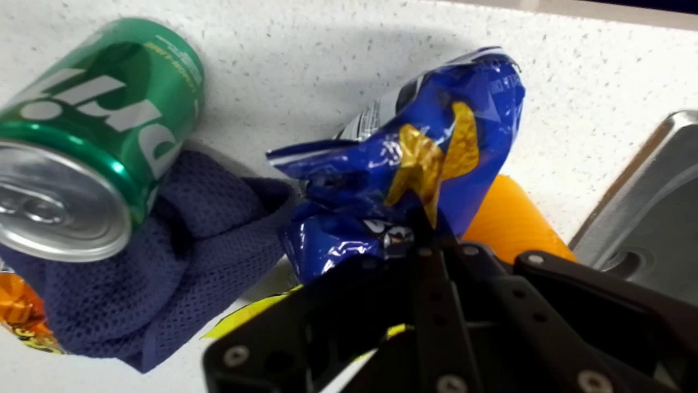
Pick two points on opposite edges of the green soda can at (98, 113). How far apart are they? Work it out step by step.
True span ≈ 11.3 cm
Endpoints: (25, 253), (148, 20)
Span in pixels = √((148 − 25)² + (253 − 20)²) = 263 px
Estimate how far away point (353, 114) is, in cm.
23.8
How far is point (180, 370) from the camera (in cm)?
43.7
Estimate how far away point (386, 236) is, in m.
0.146
